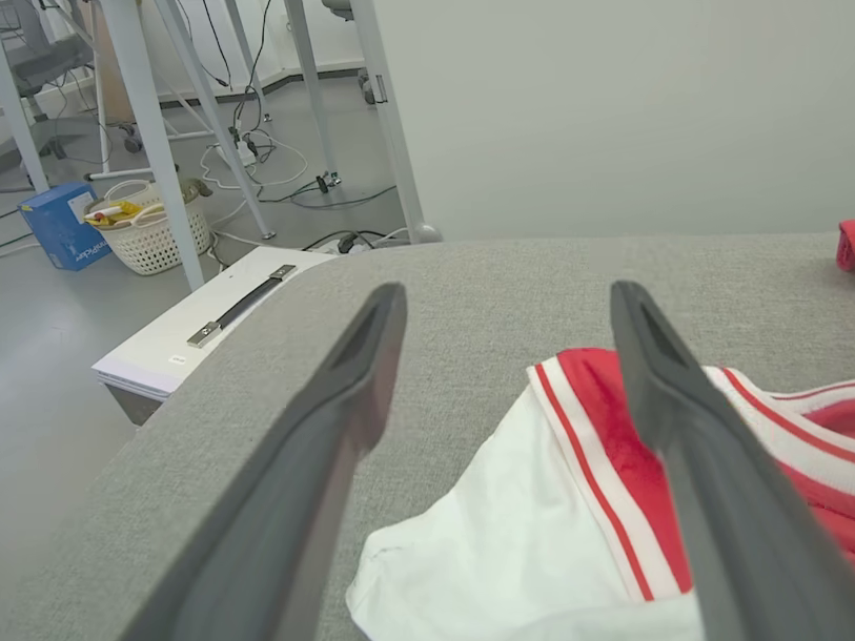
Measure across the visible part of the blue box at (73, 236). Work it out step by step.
True size ≈ 21.2 cm
Edges: (50, 189), (88, 264)
Size in the image = √((88 - 50)² + (264 - 189)²) = 84 px
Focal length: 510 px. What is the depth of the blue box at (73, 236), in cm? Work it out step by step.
Distance = focal length · true size / size in the image = 510 · 21.2 / 84 = 128.7 cm
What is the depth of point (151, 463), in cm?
29.2
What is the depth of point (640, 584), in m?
0.185
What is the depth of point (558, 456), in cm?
22.2
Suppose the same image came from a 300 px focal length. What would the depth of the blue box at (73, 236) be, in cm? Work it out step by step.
Distance = focal length · true size / size in the image = 300 · 21.2 / 84 = 75.7 cm
